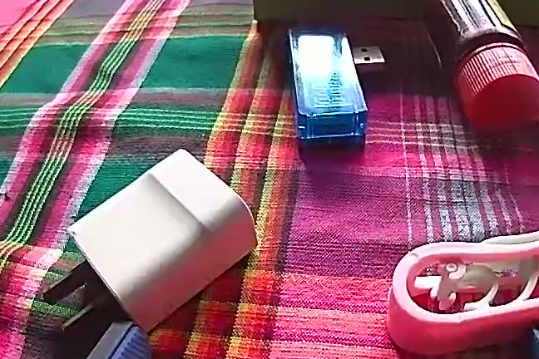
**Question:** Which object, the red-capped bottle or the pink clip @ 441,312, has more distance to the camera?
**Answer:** the red-capped bottle

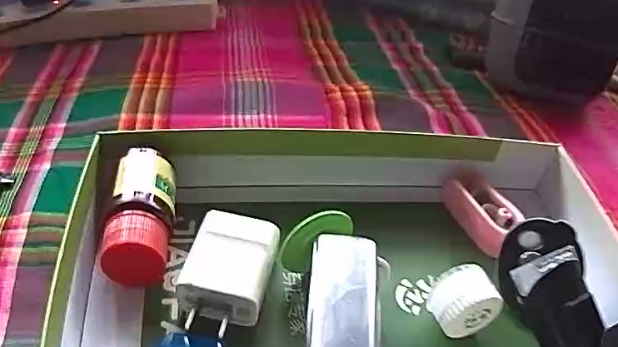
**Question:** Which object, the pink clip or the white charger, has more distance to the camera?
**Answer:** the pink clip

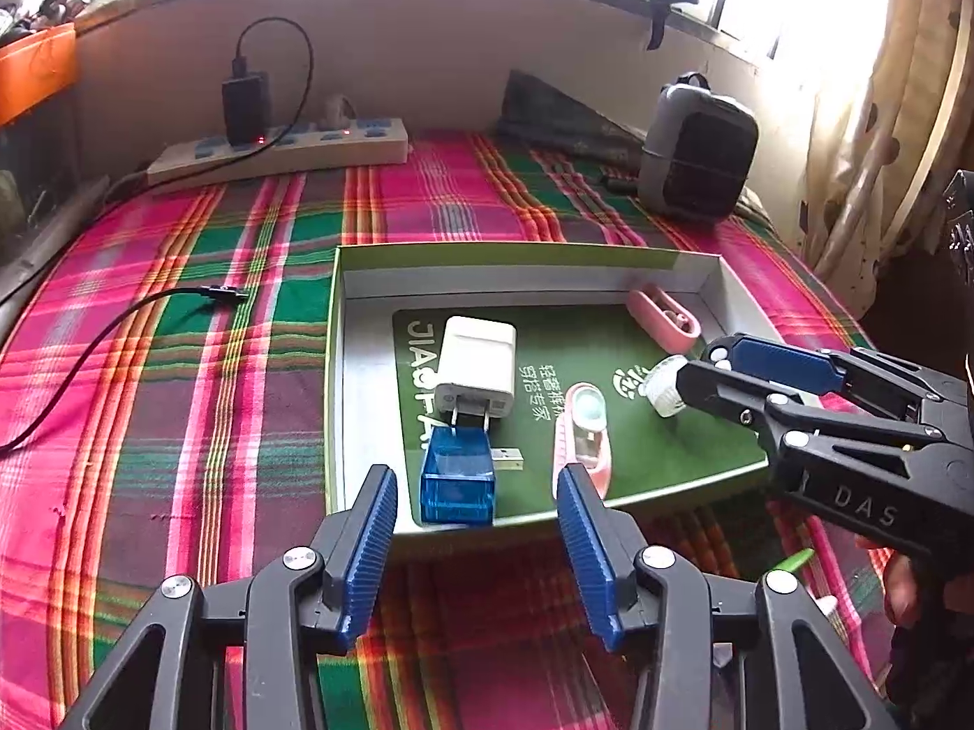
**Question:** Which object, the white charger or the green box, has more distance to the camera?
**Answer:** the green box

